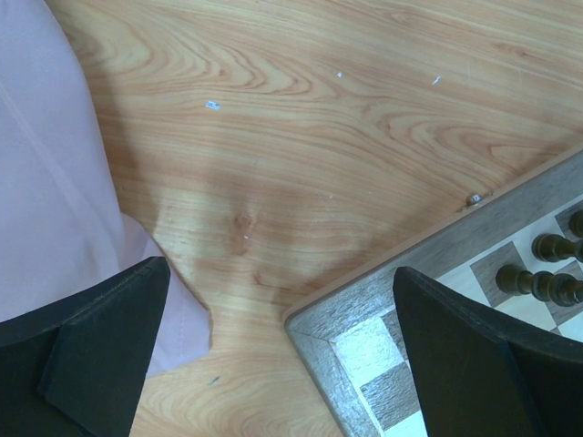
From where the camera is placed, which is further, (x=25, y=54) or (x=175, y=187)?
(x=175, y=187)

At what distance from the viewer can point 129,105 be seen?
9.41 inches

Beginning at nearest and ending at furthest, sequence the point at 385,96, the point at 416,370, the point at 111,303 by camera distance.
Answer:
the point at 111,303 < the point at 416,370 < the point at 385,96

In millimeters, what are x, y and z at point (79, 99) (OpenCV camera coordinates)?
(-110, -62, 201)

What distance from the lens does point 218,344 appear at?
244 millimetres

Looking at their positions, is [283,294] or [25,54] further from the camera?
[283,294]

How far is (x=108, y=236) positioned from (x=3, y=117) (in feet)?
0.251

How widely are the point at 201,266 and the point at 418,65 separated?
0.190 meters

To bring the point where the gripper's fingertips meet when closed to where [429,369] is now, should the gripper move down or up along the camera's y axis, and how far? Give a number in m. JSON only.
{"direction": "down", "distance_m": 0.023}

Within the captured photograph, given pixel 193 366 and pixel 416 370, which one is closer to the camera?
pixel 416 370

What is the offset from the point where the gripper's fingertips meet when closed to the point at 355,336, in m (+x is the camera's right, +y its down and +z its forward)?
(0.042, 0.048, 0.078)

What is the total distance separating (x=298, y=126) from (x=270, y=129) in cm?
1.8

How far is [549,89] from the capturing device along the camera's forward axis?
268 millimetres

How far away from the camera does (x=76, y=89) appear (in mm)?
202

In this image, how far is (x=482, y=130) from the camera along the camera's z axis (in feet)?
0.861

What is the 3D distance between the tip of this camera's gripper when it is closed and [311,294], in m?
0.103

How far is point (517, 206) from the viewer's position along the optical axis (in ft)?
0.782

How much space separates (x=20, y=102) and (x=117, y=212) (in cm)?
7.2

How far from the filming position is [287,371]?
0.248m

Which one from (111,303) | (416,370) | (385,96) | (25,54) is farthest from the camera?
(385,96)

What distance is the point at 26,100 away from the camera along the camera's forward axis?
0.623ft

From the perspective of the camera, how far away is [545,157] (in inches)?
10.52

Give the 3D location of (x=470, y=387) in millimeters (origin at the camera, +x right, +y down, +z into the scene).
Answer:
(40, 38, 88)

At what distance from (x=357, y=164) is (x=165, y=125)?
123 millimetres

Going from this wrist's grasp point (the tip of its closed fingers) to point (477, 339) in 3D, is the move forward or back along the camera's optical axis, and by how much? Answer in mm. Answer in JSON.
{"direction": "back", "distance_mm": 64}

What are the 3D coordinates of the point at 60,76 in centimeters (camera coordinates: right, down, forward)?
(-11.9, -7.3, 19.9)

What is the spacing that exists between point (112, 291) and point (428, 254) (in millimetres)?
181
